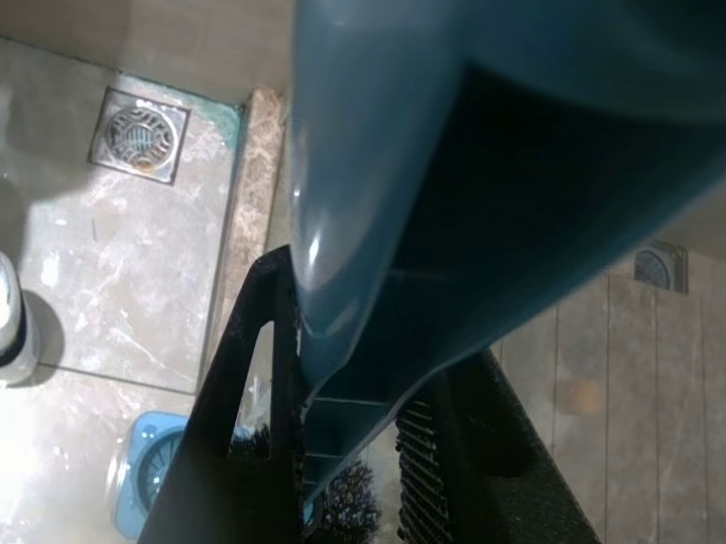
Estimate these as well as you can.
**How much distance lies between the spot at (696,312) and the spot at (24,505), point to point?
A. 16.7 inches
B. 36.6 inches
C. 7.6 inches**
B

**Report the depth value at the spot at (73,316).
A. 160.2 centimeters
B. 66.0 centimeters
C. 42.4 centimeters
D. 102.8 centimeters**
B

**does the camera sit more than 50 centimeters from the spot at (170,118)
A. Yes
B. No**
A

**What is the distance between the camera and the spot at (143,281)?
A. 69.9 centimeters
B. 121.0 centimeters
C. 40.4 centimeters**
A

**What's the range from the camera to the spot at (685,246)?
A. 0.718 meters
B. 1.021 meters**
B

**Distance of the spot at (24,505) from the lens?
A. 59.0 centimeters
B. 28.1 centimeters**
A

